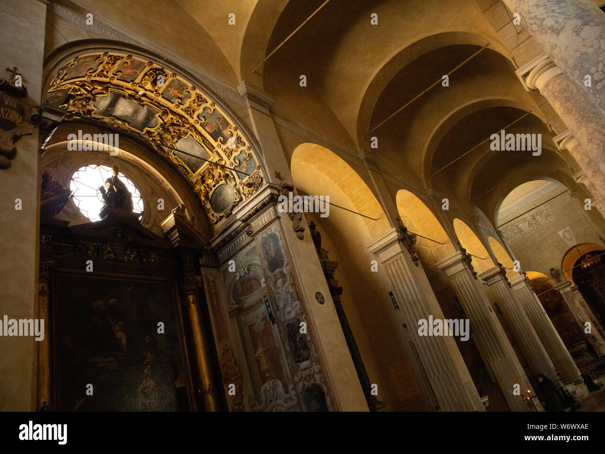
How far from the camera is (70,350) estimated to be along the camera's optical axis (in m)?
5.49

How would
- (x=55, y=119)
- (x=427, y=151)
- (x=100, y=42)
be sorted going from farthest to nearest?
(x=427, y=151), (x=100, y=42), (x=55, y=119)

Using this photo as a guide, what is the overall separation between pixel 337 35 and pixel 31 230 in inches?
345

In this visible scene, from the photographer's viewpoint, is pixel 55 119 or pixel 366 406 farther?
pixel 366 406

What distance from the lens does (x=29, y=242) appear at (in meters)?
3.57

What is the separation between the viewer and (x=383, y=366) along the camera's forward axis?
964 centimetres

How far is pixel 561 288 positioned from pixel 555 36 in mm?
22985

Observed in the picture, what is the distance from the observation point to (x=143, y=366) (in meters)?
6.15

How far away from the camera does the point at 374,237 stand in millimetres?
10190

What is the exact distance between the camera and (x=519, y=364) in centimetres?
1203

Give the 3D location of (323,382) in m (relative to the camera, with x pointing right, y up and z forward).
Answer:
(0.29, -2.12, 5.76)

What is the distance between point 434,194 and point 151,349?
410 inches

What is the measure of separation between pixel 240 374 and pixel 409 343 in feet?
13.0

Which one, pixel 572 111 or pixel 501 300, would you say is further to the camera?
pixel 501 300

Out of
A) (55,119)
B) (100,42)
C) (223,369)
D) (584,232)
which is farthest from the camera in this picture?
(584,232)

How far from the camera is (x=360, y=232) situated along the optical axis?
10512mm

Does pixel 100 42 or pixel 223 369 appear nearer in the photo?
pixel 100 42

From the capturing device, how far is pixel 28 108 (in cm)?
405

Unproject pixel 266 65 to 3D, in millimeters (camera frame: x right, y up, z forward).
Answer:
(-803, 3600, 9370)

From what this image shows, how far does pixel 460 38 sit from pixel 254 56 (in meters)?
5.21

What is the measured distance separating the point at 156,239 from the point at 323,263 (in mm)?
3972

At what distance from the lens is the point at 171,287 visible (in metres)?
7.28

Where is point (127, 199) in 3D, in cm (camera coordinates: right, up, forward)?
(-300, 48, 723)
